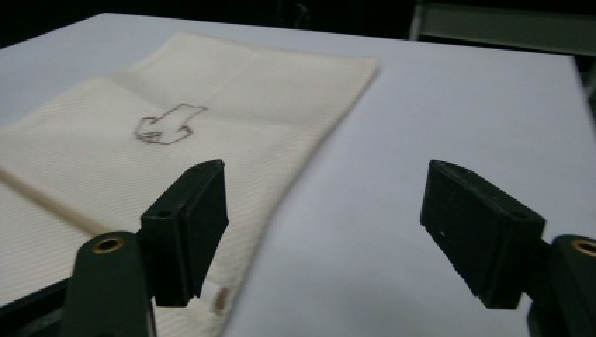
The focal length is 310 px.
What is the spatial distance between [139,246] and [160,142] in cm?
21.9

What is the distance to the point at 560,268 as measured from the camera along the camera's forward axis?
60mm

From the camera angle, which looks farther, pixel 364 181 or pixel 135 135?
pixel 135 135

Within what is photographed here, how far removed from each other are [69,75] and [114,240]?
426 millimetres

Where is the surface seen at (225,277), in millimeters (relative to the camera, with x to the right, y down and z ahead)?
(-40, 61, 171)

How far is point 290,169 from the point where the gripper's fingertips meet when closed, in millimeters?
119

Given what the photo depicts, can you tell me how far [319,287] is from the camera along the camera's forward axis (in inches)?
6.40

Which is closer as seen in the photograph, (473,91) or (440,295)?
(440,295)

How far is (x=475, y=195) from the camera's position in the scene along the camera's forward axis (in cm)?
7.7

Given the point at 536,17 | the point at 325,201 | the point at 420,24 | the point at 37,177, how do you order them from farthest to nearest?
the point at 420,24 > the point at 536,17 > the point at 37,177 > the point at 325,201

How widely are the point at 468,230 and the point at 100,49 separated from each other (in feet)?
1.72

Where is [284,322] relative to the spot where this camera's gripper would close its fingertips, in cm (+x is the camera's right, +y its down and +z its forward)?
(-1.5, 7.0, 3.9)

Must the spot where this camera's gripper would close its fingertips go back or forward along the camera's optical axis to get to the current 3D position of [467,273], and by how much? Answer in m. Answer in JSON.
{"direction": "back", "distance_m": 0.031}

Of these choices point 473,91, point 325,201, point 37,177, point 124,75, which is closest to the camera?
point 325,201

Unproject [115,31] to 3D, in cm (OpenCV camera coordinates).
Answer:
(-29.6, -22.3, 49.5)

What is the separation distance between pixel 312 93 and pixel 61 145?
0.24 meters

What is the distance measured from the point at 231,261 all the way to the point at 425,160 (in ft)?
0.51

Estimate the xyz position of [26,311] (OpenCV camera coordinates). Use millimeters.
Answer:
(-51, 27, 57)

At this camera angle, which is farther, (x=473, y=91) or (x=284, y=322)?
(x=473, y=91)

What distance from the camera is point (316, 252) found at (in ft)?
0.58

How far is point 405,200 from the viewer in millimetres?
201

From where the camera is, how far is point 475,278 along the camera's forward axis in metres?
0.08

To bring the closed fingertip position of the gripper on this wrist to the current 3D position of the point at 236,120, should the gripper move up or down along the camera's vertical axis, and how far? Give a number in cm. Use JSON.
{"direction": "up", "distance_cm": 5.0}

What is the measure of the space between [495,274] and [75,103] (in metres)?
0.40

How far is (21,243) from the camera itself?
0.20 meters

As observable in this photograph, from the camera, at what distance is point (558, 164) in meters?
0.21

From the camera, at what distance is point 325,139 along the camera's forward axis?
0.25m
